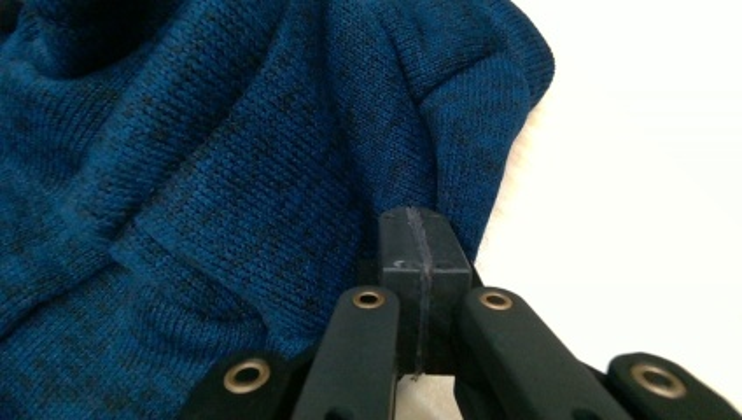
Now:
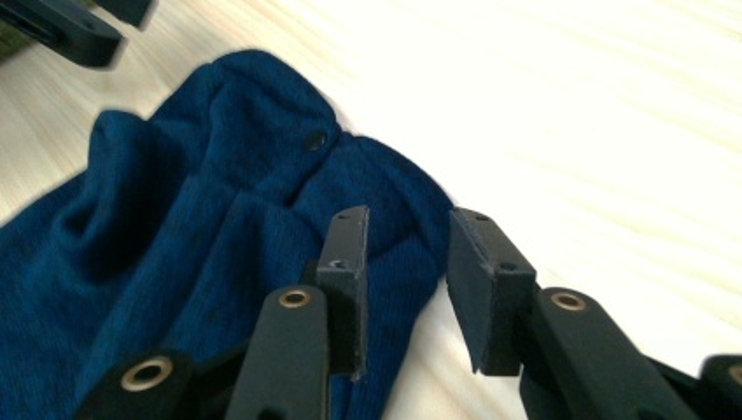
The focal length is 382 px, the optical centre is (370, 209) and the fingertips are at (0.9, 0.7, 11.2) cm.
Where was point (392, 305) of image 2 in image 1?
[487, 127]
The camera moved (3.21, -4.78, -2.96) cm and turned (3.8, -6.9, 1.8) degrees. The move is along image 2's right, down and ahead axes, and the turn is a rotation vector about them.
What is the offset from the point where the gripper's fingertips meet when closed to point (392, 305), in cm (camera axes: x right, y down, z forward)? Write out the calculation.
Same point in image 1: (487, 127)
Lens distortion: small
Corrected for the turn = (487, 127) rotated by (-3.8, 6.9, -1.8) degrees = (535, 146)
Disparity in y = 146 − 305 = -159 px
Pixels from centre = 146 − 209 = -63 px
Depth = (focal length × move down − pixels from centre × move ahead) / disparity = (382 × (-4.78) − (-63) × (-2.96)) / (-159) = (-1825.96 − 186.48) / (-159) = -2012.44 / (-159) = 12.7 cm
Right of the camera = (x − centre x) × depth / focal length = (392 − 370) × 12.7 / 382 = 0.7 cm
Down from the camera = (y − centre y) × depth / focal length = (305 − 209) × 12.7 / 382 = 3.2 cm
Offset = (right, down, depth) − fingertips = (0.7, 3.2, 12.7) − (0.9, 0.7, 11.2) = (-0.2, 2.5, 1.5) cm
Between the fingers? no
